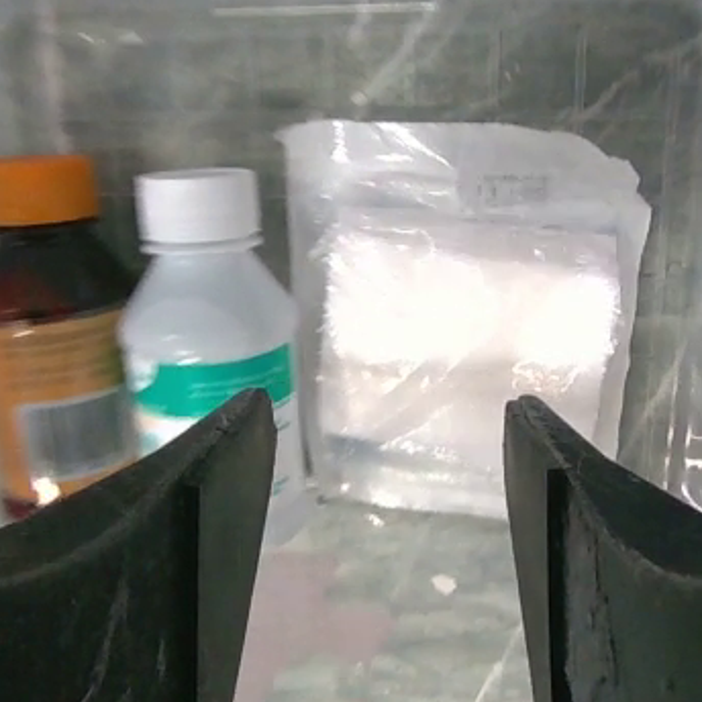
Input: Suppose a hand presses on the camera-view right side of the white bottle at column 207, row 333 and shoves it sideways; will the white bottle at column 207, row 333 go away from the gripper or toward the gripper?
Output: away from the gripper
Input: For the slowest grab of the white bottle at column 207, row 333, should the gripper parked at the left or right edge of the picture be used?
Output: right
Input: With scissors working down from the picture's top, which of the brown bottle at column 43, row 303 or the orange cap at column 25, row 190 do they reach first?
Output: the orange cap
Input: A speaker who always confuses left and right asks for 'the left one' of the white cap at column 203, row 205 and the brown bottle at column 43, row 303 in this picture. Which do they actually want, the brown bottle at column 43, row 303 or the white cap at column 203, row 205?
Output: the white cap
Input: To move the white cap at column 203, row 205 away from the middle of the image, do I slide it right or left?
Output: left
